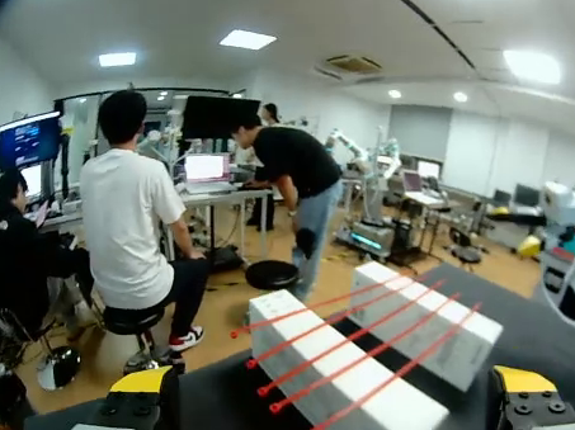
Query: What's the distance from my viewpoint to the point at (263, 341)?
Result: From the viewpoint of this photo, the point at (263, 341) is 0.334 meters away.
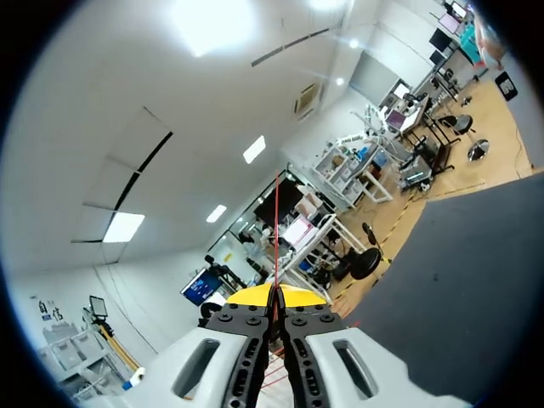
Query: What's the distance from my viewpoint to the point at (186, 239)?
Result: From the viewpoint of this photo, the point at (186, 239) is 4.316 meters away.
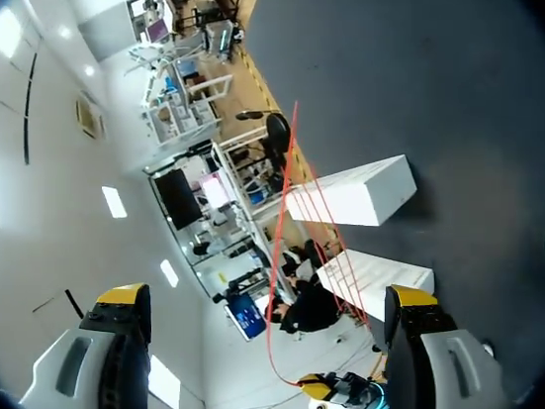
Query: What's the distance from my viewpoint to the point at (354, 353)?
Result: From the viewpoint of this photo, the point at (354, 353) is 2.037 meters away.
